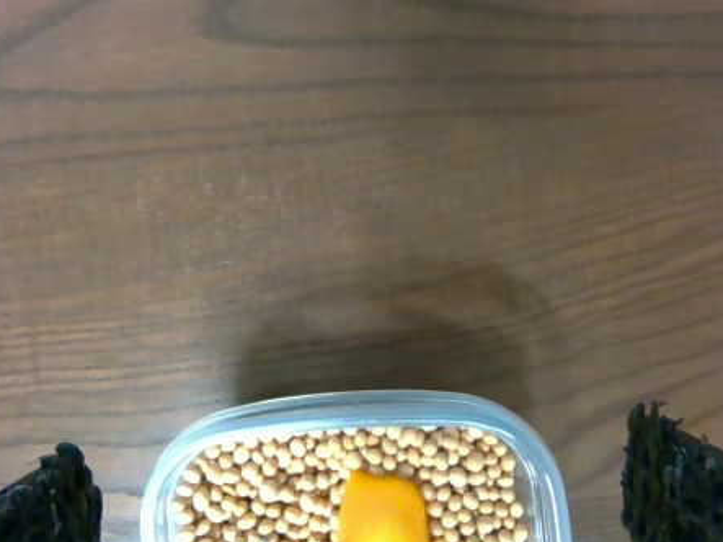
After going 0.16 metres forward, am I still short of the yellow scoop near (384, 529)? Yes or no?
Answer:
no
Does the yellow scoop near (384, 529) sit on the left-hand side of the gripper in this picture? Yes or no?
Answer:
no
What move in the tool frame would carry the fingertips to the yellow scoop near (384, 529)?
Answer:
right 0.015 metres; down 0.087 metres; forward 0.067 metres
